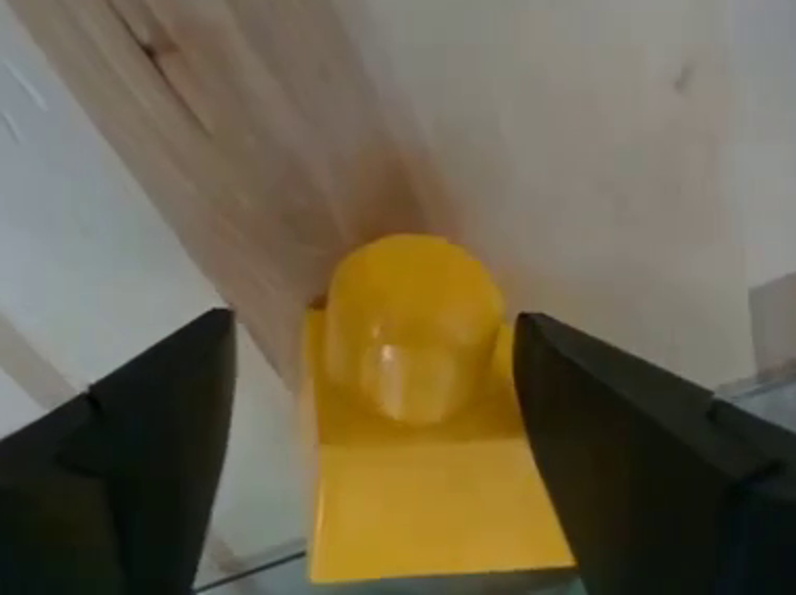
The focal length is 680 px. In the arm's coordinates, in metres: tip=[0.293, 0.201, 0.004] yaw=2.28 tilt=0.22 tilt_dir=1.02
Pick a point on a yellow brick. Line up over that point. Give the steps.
Yellow brick: pixel (418, 408)
Spot straight below the gripper: (377, 337)
Offset right in the picture ≈ 0.005 m
Offset up in the picture ≈ -0.005 m
Picture right, in the arm's axes = (cos(yaw), sin(yaw)) = (cos(2.28), sin(2.28)) = (-0.651, 0.759)
Picture up, in the arm's axes = (-sin(yaw), cos(yaw)) = (-0.759, -0.651)
Move = offset right × picture right + offset up × picture up = 0.005 × (-0.651, 0.759) + (-0.005) × (-0.759, -0.651) = (0.001, 0.007) m
Target = tip + move = (0.293, 0.201) + (0.001, 0.007) = (0.294, 0.208) m
Distance to move = √(0.001² + 0.007²) = 0.007 m
Lined up before moving (within 0.02 m)? 0.007 < 0.02, so yes
